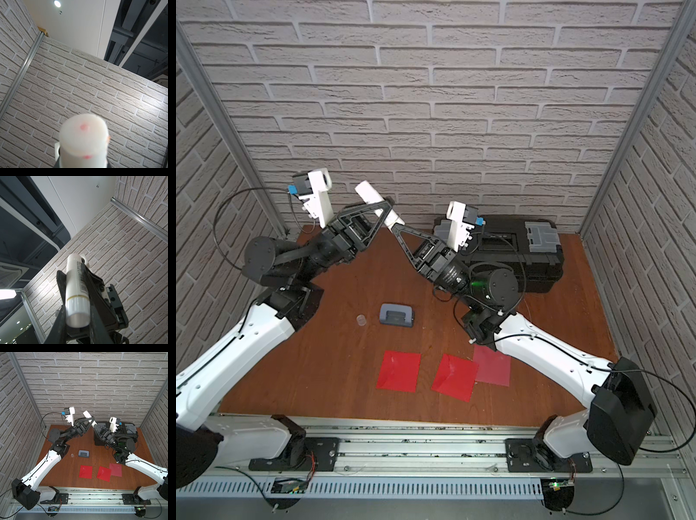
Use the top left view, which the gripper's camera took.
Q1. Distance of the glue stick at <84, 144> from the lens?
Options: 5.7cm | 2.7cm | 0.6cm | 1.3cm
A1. 5.7cm

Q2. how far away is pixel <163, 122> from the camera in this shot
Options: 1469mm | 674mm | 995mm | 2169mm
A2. 674mm

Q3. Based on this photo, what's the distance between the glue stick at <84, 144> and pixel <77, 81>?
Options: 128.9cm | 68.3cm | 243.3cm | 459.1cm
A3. 68.3cm

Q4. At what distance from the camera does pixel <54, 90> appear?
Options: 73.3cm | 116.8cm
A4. 73.3cm

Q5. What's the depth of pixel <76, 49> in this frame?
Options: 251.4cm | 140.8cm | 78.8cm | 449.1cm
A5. 78.8cm

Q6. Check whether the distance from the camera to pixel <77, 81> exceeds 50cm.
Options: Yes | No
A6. Yes

